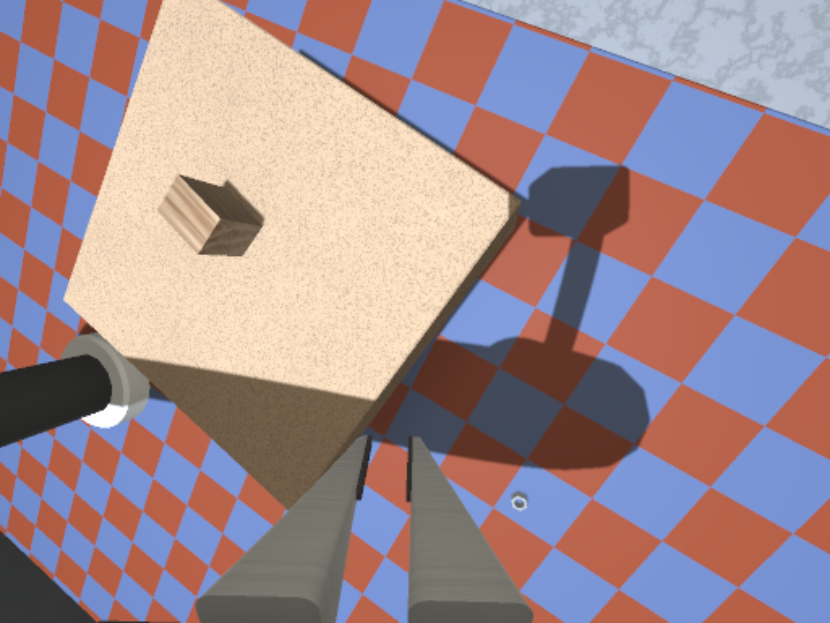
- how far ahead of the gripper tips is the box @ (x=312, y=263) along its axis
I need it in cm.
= 3.1
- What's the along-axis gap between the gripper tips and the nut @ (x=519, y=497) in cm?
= 5.8
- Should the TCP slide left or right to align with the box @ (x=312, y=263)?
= left
